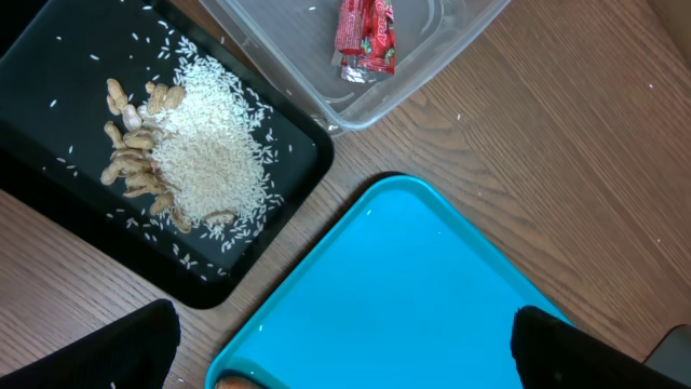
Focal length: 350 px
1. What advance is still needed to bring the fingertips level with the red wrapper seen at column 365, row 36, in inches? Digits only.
9.0
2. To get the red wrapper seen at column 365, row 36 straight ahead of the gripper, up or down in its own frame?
up
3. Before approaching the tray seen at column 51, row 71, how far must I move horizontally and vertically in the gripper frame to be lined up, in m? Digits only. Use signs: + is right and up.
(-0.243, 0.038)
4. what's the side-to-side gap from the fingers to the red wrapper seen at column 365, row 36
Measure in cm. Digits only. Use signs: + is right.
1.5
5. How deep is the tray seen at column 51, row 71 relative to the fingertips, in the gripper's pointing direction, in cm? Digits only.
23.0
